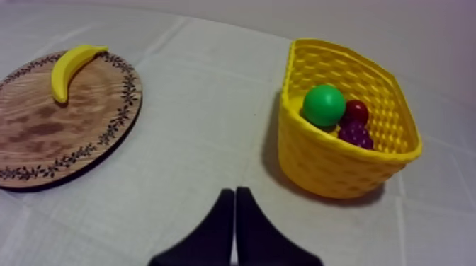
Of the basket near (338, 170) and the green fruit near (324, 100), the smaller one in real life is the green fruit.
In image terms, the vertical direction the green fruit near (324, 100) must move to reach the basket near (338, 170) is down.
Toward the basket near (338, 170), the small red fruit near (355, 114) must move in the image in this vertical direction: down.
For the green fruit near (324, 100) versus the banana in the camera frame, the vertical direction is down.
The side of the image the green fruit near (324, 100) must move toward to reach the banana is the left.
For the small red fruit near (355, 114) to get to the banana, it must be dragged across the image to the left.
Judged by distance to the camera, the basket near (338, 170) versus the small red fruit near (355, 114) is closer.
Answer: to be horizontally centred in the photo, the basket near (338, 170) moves left.
